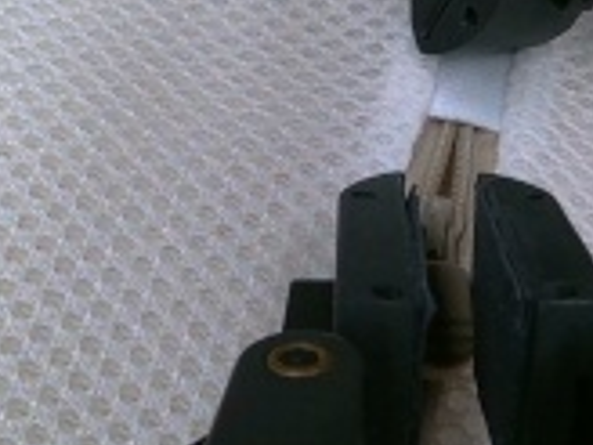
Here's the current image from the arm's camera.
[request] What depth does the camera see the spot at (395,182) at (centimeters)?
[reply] 9.4
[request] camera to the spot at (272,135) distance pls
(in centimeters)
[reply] 12.6
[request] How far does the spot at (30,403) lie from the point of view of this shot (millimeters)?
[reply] 111
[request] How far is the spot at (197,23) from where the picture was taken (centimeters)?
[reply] 13.5
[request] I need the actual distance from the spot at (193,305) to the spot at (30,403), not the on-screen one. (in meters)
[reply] 0.025
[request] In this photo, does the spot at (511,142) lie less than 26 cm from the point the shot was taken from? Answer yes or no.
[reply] Yes.
